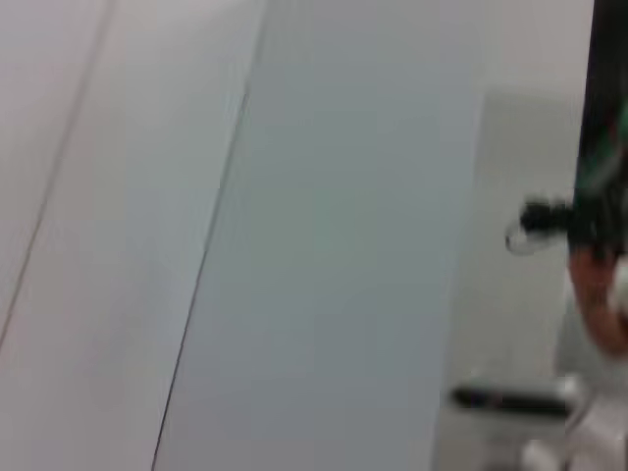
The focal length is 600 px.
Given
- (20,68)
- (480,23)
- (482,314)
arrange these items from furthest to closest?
1. (482,314)
2. (480,23)
3. (20,68)

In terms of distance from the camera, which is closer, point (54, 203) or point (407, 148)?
point (54, 203)

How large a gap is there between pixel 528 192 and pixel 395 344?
48.00 inches

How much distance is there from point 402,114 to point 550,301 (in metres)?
1.044

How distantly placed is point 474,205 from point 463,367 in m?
0.524

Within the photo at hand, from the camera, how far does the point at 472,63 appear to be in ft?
3.493

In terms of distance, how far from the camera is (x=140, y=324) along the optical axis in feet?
2.621

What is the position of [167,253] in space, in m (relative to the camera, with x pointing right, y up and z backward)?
(-0.199, -0.022, -0.850)

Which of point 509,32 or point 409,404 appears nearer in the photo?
point 409,404

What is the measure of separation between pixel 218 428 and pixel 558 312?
1270 millimetres

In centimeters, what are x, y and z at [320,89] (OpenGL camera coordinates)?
(2.3, 26.6, -107.0)

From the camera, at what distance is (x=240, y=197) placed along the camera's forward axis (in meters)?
1.010

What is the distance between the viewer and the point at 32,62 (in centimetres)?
55.8

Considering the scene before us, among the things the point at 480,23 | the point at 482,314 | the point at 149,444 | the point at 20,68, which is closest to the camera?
the point at 20,68

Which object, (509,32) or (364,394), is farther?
(509,32)

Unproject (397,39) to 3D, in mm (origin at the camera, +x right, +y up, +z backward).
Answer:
(164, 361, -1093)

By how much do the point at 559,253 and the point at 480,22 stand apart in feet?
3.267

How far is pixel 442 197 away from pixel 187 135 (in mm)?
418

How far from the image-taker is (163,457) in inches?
34.72

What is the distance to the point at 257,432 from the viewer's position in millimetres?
884

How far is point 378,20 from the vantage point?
1111 millimetres

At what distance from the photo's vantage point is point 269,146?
3.406 ft

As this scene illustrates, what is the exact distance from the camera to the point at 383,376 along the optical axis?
35.20 inches
